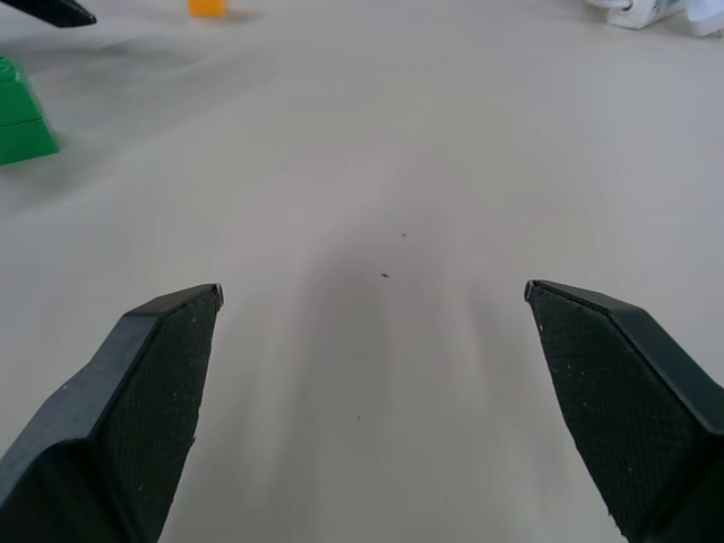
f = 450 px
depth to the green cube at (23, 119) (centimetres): 20.4
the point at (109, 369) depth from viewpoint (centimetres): 6.3
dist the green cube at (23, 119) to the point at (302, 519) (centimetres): 21.5
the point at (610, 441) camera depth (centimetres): 7.2
